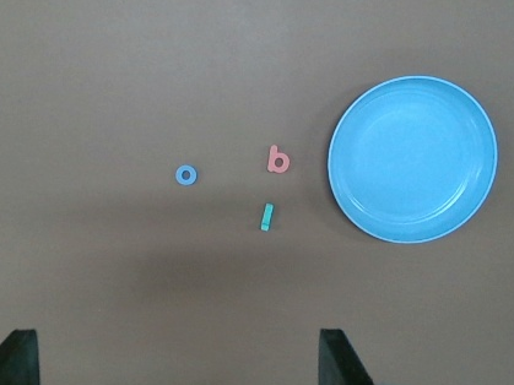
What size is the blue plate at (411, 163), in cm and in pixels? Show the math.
Physical span ≈ 19.9 cm
Opposite edges: (328, 159), (496, 159)
Span in the image = 496 - 328 = 168 px
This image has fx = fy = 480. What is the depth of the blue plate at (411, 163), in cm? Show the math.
Distance from the camera = focal length · physical span / span in the image = 480 · 19.9 / 168 = 56.9 cm
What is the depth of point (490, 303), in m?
0.596
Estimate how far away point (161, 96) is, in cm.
57.3
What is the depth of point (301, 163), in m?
0.579
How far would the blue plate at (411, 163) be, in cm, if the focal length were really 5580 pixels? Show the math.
Distance from the camera = focal length · physical span / span in the image = 5580 · 19.9 / 168 = 661.0 cm
